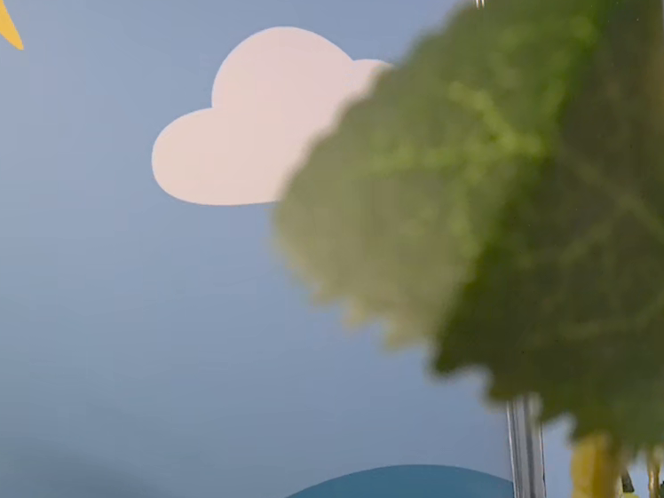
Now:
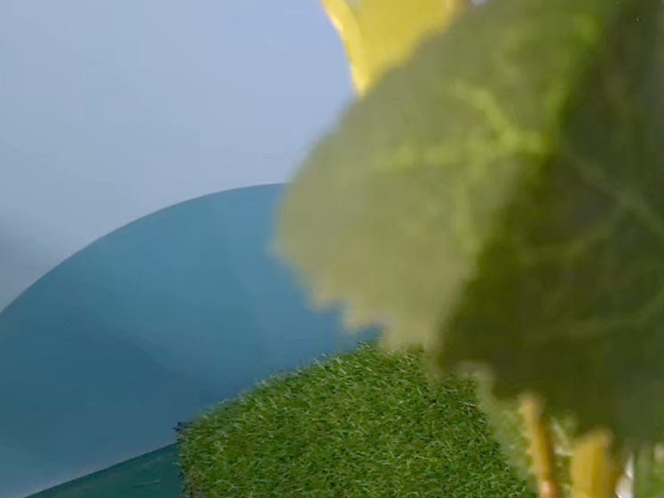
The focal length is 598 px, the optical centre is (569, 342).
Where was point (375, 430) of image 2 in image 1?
out of view
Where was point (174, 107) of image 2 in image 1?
[325, 421]
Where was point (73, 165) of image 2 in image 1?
[249, 468]
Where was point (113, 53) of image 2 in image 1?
[292, 388]
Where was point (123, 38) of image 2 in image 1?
[301, 378]
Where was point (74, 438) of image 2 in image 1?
out of view
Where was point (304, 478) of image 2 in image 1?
out of view
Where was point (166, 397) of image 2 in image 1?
out of view
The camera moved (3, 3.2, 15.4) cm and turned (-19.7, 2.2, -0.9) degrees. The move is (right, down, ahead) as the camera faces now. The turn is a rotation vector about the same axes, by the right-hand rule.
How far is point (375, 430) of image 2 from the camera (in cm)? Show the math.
Match in image 1: out of view, so can't triangulate
Estimated depth ≈ 60.2 cm
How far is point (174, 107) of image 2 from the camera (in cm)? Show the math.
Match in image 1: (325, 421)
Lens distortion: small, but non-square pixels can throw off triangulation
Estimated depth ≈ 50.4 cm
